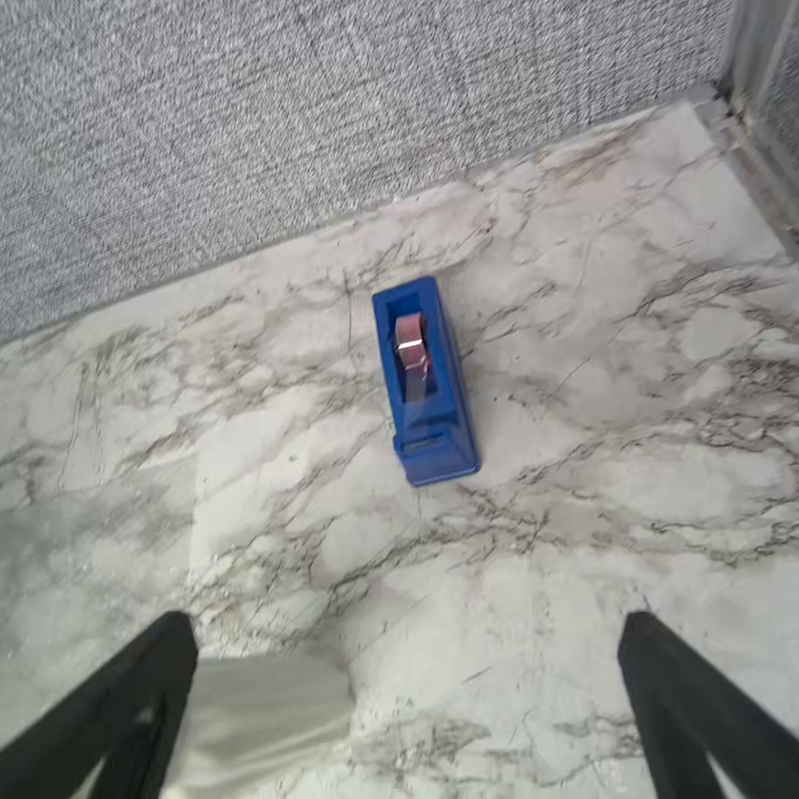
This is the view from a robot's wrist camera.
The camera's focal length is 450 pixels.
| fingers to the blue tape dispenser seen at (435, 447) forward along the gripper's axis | 21.2 cm |
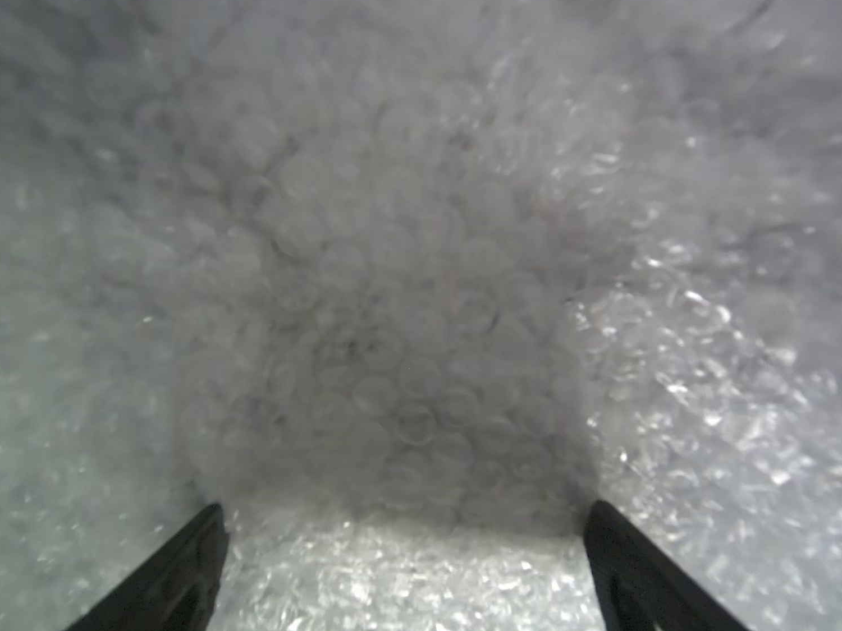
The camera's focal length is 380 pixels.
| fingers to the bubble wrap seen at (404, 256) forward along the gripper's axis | 0.8 cm |
